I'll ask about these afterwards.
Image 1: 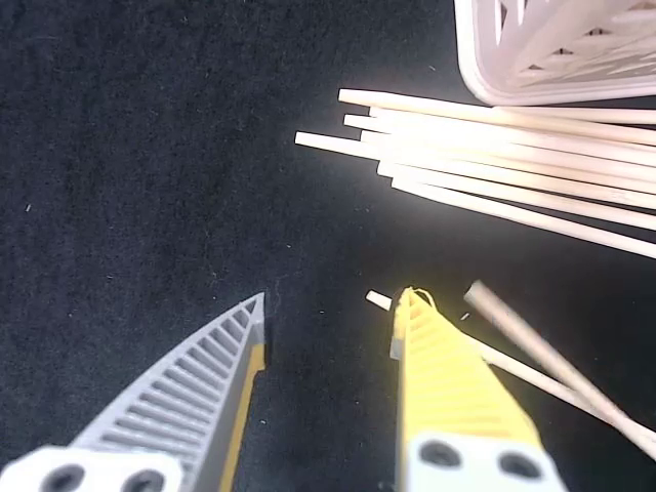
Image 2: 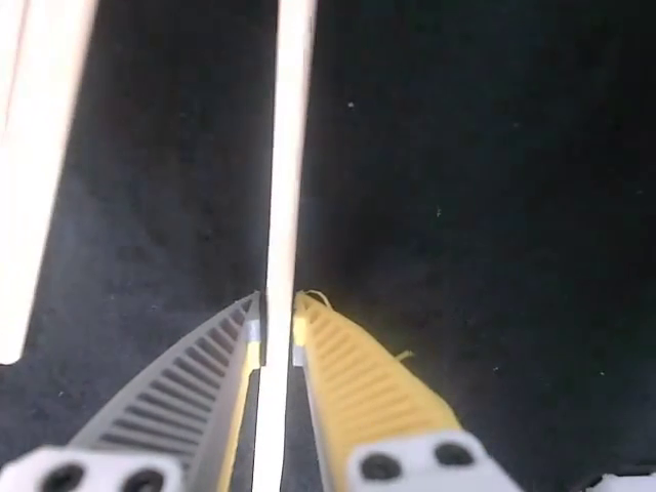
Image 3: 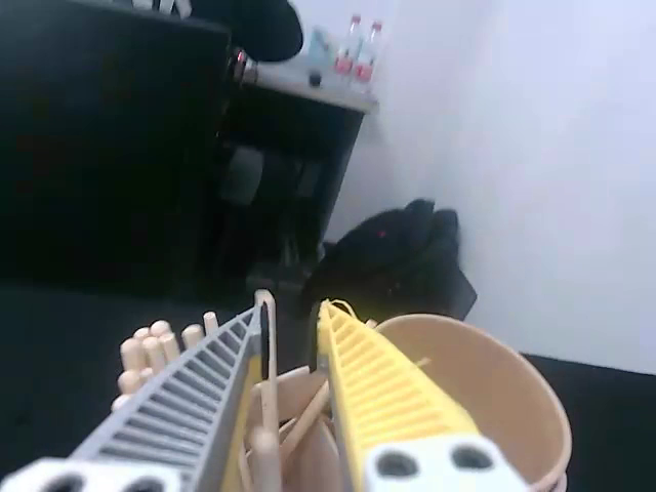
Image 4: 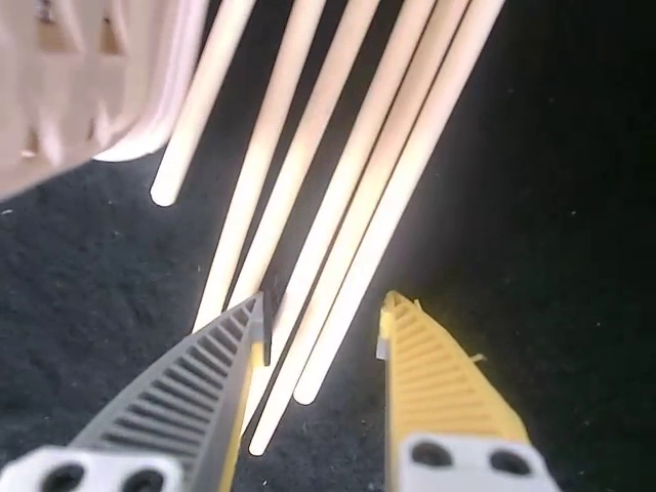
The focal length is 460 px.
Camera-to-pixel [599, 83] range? approx. 104 mm
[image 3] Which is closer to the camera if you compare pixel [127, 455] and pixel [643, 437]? pixel [127, 455]
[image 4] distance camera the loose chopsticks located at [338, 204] approx. 115 mm
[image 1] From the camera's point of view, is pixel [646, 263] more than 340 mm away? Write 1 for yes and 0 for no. 0
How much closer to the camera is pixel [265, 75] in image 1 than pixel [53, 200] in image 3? 452 mm
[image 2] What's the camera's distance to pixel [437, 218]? approx. 122 mm
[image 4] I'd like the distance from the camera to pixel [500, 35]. approx. 103 mm
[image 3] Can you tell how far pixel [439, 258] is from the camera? approx. 1102 mm
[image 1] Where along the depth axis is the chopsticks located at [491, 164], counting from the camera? approx. 186 mm
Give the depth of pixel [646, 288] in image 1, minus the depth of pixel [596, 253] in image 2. 69 mm
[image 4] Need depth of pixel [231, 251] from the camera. approx. 121 mm
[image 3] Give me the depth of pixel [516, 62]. approx. 976 mm
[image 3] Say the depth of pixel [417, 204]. approx. 1176 mm
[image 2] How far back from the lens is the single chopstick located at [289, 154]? approx. 117 mm
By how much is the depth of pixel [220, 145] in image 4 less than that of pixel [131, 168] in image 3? 529 mm
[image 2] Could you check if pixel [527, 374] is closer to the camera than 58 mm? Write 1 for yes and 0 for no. 0
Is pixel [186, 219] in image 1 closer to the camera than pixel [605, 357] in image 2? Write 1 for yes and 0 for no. 0
